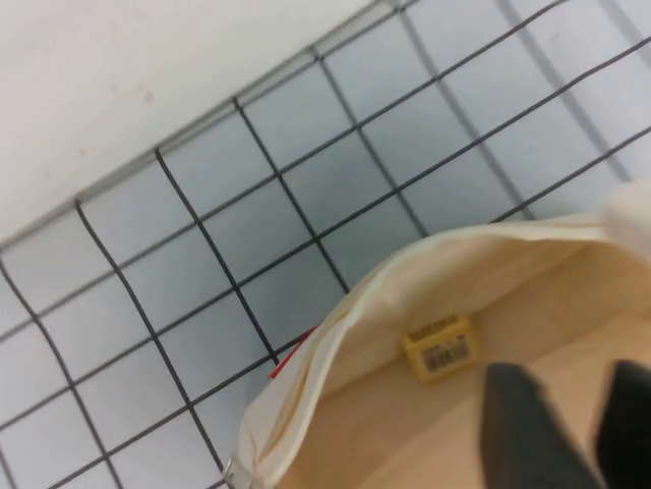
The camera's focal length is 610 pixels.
Is the eraser at 439,348 less than 30 inches away from where the picture was taken? Reply YES or NO.

YES

Are the camera and point 405,152 separated by more than 30 inches? Reply YES or NO.

NO

How far is point 272,95 from me, looking through this camera (inches)? No need to be exact.

14 inches

distance camera point 258,204
Measure in inches. No need to be exact.

13 inches

Next: point 22,128 or point 38,325, which is closer to the camera?

point 22,128

